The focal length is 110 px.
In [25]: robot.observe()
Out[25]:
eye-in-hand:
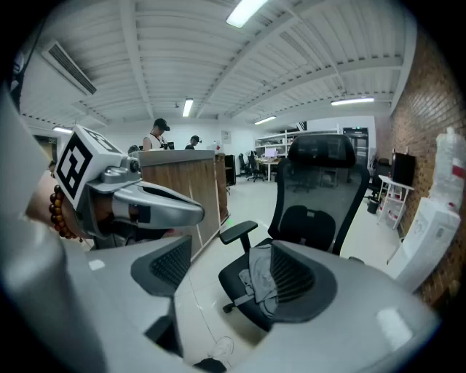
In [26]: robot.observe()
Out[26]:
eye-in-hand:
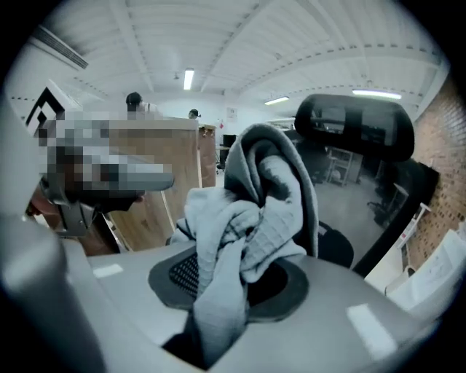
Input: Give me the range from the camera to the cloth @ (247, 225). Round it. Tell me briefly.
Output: Depth: 8 cm.
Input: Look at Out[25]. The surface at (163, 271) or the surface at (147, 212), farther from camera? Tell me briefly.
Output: The surface at (147, 212) lies farther out.
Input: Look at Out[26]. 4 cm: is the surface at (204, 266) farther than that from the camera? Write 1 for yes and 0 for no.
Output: 1
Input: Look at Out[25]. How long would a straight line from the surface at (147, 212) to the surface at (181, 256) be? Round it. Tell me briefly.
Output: Around 4 cm.
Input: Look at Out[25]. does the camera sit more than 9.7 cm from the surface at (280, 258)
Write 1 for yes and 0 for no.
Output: 0
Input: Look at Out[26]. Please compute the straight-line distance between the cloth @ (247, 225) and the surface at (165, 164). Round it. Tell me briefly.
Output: Estimated: 69 cm.
